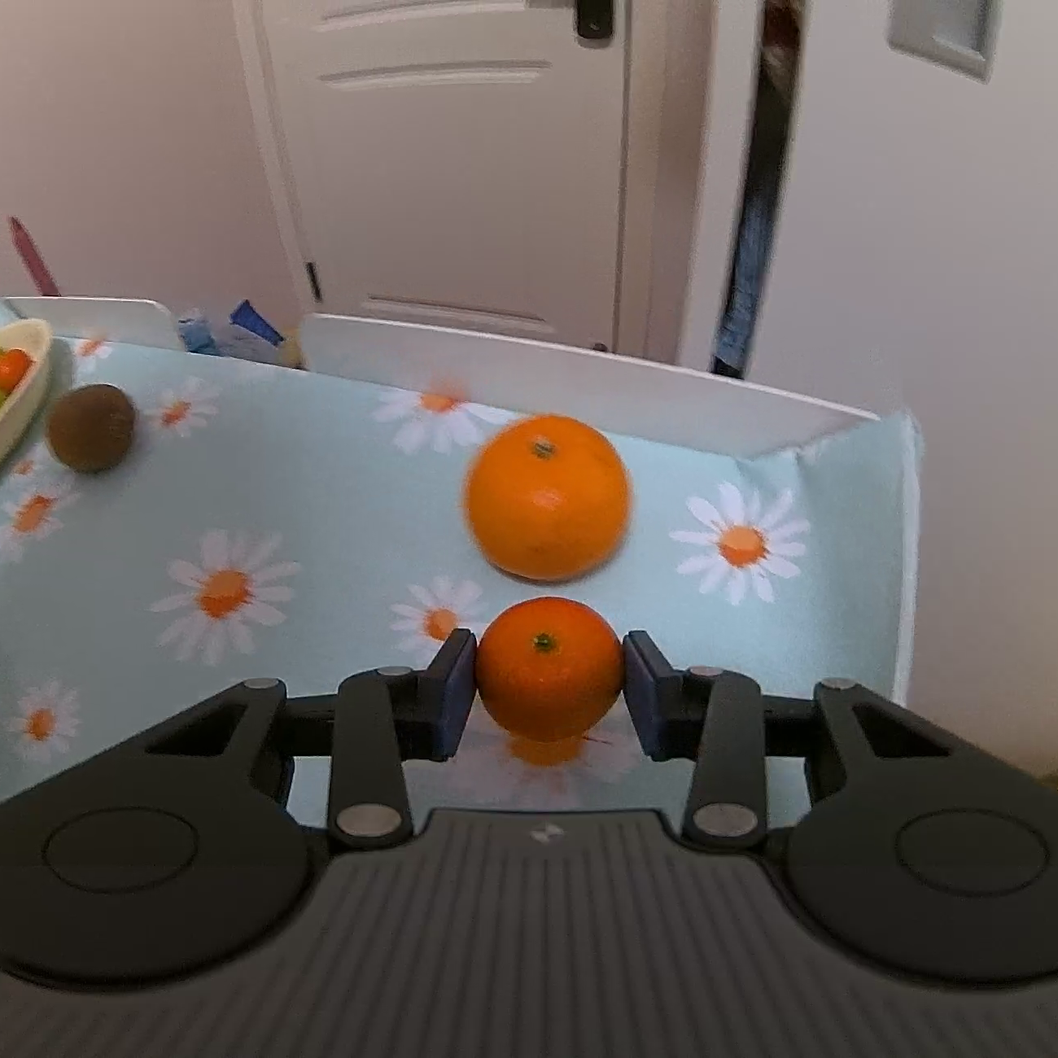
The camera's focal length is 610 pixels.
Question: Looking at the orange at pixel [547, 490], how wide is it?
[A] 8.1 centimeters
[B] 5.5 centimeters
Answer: [B] 5.5 centimeters

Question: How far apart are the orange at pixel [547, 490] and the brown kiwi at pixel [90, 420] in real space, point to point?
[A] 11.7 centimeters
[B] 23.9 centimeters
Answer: [B] 23.9 centimeters

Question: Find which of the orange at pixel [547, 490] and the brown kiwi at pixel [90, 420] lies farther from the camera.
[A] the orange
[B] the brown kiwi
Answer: [B] the brown kiwi

